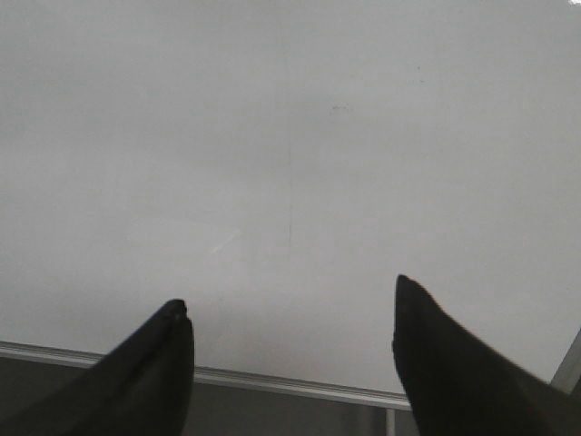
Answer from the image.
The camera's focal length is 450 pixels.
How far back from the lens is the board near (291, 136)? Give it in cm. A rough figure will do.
30 centimeters.
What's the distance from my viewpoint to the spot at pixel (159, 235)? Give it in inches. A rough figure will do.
13 inches.
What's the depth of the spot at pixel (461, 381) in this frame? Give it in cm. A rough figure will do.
8 centimeters.
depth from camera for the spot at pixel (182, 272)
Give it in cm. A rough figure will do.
35 centimeters.
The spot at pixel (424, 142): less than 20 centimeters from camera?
Nope.
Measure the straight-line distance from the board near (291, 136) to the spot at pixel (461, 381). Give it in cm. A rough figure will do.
23 centimeters.
